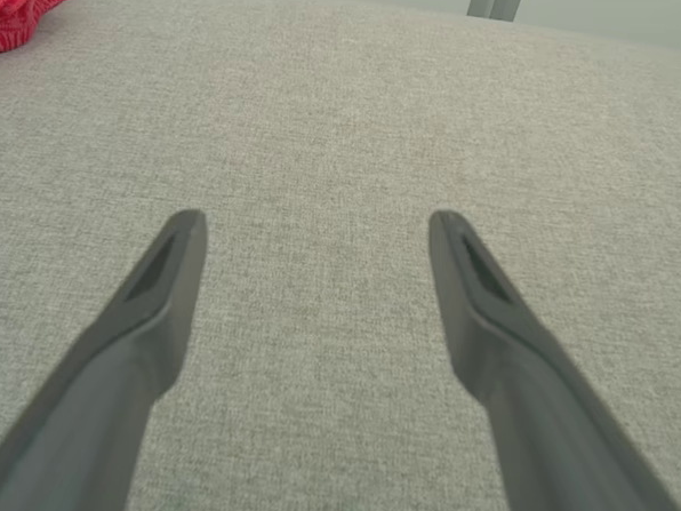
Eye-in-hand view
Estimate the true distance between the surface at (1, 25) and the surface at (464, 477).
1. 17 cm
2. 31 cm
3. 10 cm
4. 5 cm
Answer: 2. 31 cm
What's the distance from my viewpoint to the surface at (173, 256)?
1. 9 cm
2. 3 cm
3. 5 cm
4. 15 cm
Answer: 1. 9 cm
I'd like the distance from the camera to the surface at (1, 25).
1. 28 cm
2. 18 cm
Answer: 1. 28 cm
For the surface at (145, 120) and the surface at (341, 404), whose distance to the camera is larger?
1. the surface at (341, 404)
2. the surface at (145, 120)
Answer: 2. the surface at (145, 120)
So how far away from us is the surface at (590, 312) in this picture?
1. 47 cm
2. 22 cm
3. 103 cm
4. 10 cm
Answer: 2. 22 cm
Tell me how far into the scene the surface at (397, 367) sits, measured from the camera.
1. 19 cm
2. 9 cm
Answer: 1. 19 cm
